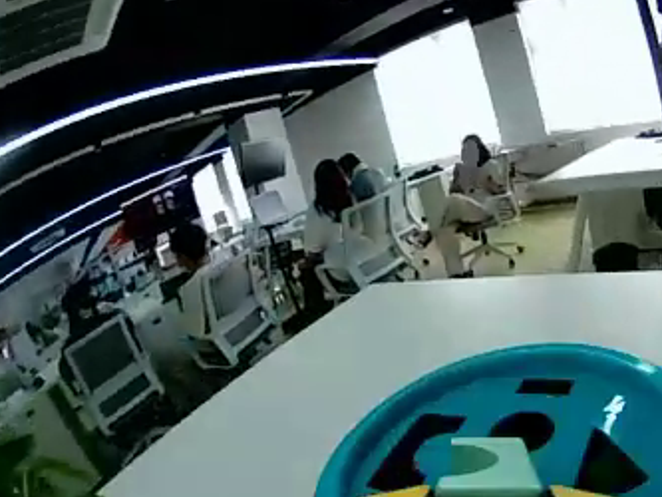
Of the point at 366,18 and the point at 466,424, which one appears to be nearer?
the point at 466,424

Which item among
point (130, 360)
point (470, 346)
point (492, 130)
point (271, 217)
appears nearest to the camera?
point (470, 346)

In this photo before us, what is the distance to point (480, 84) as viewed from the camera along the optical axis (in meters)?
4.60

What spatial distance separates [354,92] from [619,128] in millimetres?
3577

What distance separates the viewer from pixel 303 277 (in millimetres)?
3157

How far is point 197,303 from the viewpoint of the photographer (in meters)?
2.32

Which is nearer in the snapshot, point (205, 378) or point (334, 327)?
point (334, 327)

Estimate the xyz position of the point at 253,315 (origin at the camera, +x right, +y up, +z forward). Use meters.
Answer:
(-0.482, -0.379, 2.494)

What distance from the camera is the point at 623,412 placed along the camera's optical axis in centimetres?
15.5

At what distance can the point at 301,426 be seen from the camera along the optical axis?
0.64 meters

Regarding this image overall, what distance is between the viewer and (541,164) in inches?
168.75

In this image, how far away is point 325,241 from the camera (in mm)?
2735

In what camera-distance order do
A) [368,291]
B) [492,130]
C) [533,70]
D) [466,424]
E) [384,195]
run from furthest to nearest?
[492,130] → [533,70] → [384,195] → [368,291] → [466,424]

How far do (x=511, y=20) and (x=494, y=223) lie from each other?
283.1 centimetres

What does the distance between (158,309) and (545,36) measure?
4613 mm

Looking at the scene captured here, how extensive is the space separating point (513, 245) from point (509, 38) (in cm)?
259.9

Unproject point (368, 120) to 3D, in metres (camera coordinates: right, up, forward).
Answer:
(0.441, 1.801, 5.735)

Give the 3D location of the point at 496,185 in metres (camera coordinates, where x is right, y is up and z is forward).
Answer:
(1.332, 0.542, 3.244)

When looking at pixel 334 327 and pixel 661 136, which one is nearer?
pixel 334 327

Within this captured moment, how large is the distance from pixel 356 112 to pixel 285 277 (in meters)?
3.15

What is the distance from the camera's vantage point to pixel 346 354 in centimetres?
82.8

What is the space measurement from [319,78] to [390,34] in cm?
148.5

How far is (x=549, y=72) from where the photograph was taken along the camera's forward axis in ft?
13.13
